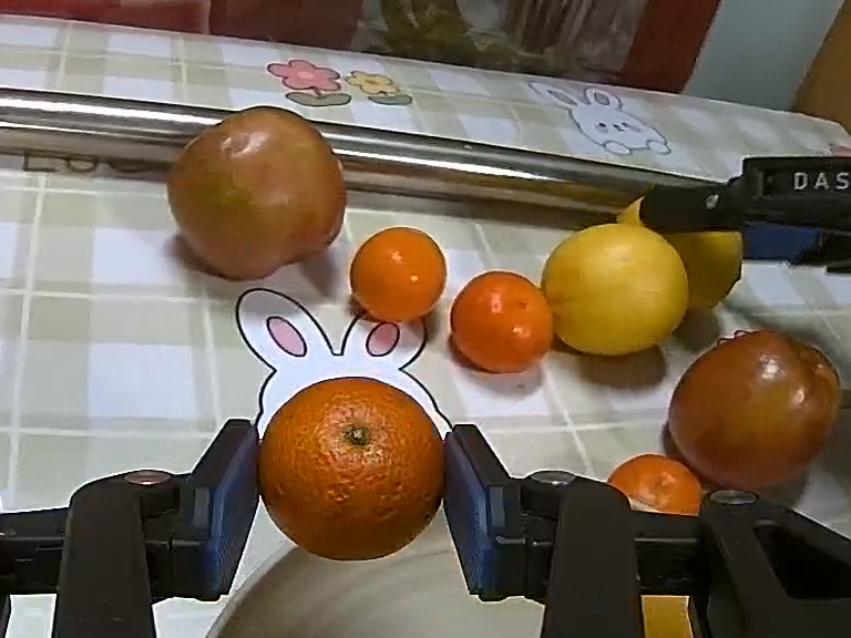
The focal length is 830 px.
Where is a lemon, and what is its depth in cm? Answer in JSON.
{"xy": [616, 284], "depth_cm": 30.9}
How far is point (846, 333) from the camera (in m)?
0.397
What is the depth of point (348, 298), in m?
0.327
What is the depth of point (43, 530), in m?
0.097
